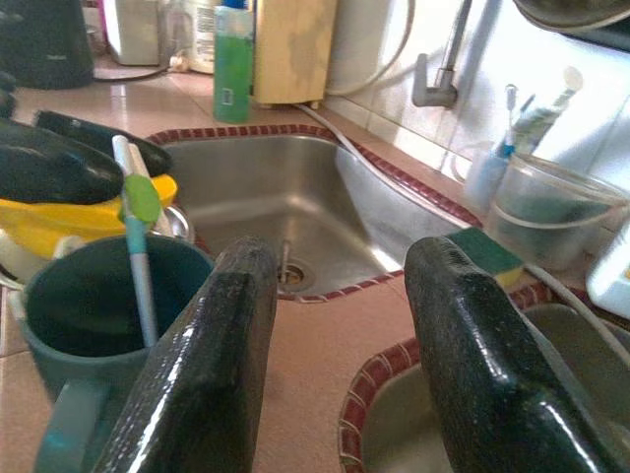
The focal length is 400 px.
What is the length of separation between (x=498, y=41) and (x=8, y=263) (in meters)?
0.58

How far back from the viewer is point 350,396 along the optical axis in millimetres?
257

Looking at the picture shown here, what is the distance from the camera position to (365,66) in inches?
28.50

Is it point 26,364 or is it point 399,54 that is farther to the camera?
point 399,54

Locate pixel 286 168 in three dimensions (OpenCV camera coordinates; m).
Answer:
(-0.054, -0.116, 0.728)

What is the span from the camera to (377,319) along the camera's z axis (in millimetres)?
321

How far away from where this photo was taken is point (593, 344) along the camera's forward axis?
0.37 m

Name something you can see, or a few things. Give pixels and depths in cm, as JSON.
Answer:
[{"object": "mug", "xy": [94, 306], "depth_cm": 20.5}]

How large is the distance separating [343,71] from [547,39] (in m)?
0.39

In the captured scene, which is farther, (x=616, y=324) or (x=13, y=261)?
(x=616, y=324)

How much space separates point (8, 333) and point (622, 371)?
0.49 m

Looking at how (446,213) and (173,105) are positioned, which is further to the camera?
(173,105)

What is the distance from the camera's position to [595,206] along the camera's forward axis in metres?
0.37

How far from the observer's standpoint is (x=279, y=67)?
0.70m

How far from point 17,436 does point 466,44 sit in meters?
0.62

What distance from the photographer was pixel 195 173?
25.19 inches

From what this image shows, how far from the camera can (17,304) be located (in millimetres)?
165

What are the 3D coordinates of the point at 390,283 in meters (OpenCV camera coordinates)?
(0.069, 0.047, 0.367)
